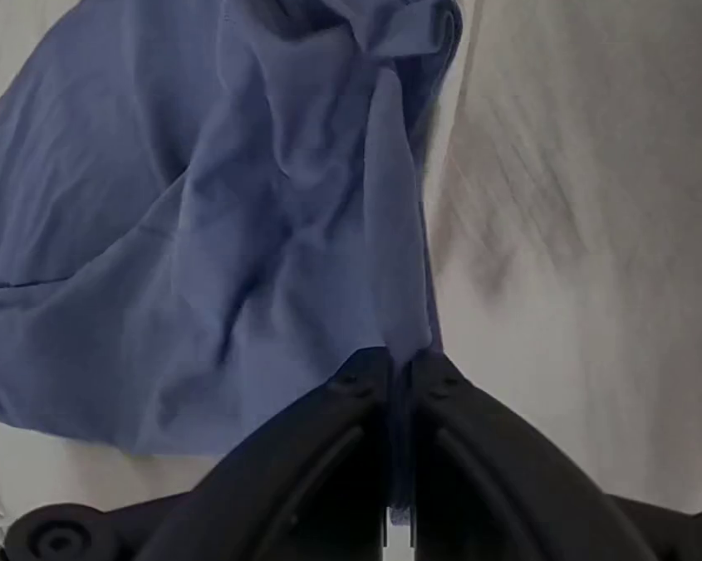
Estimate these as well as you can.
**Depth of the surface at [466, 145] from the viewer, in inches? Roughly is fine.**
7

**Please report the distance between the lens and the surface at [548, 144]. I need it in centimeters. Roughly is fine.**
16

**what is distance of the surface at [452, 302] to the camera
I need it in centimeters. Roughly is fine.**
19

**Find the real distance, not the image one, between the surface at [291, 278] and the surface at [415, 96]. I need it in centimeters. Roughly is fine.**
10

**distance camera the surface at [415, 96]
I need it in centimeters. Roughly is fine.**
18

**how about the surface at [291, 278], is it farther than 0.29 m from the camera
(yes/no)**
no

